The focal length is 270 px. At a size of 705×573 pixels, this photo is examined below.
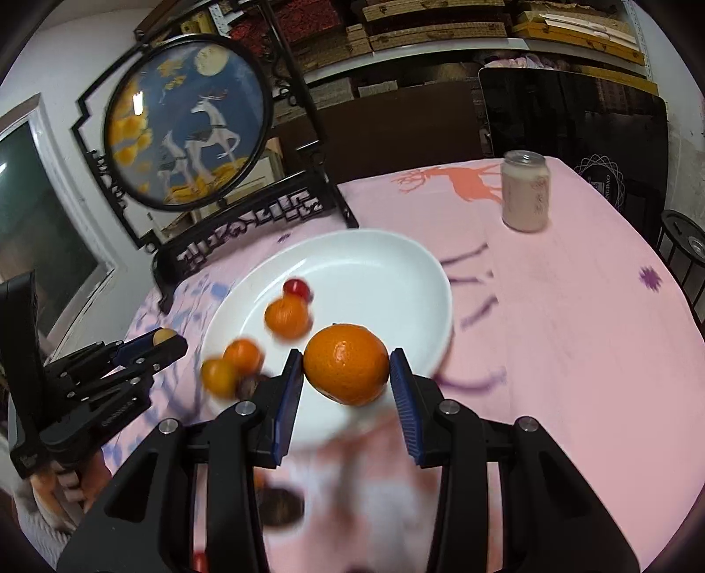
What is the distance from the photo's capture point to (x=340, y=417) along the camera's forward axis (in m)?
0.192

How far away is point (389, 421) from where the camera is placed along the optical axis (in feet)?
0.607

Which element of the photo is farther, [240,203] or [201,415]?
[240,203]

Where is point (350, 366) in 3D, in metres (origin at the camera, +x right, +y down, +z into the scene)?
(0.001, 0.032, 0.108)

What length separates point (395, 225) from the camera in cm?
37.3

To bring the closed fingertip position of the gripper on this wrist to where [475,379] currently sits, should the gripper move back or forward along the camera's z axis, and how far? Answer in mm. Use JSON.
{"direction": "forward", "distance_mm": 55}

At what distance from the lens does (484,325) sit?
0.702 feet

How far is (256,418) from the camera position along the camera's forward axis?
0.236 feet

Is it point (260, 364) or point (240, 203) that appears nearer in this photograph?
point (260, 364)

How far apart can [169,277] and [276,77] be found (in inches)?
16.06

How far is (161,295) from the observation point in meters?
0.421

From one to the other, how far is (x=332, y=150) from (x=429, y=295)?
0.983 m

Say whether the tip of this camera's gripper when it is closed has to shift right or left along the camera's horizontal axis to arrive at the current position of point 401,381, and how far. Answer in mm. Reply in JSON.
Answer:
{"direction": "right", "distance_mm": 19}

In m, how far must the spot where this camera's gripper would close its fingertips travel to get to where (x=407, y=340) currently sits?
0.108

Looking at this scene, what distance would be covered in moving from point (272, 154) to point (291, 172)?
0.400 feet

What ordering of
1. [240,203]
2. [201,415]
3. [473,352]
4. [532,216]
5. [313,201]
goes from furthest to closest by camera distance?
[313,201] → [240,203] → [532,216] → [201,415] → [473,352]

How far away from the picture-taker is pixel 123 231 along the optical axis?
96.5cm

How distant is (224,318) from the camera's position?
0.295 meters

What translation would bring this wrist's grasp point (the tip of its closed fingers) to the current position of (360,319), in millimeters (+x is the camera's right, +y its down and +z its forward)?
(10, -7, 133)

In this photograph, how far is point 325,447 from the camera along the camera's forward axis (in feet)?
0.599

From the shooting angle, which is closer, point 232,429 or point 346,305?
point 232,429

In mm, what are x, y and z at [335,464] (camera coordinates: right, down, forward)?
(-10, 130, 170)

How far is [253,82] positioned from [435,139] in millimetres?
794

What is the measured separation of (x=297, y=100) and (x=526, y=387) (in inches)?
17.62

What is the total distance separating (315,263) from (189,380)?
217 millimetres

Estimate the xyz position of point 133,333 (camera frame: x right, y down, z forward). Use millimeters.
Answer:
(-421, 87, 402)

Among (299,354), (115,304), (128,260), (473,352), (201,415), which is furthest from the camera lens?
(128,260)
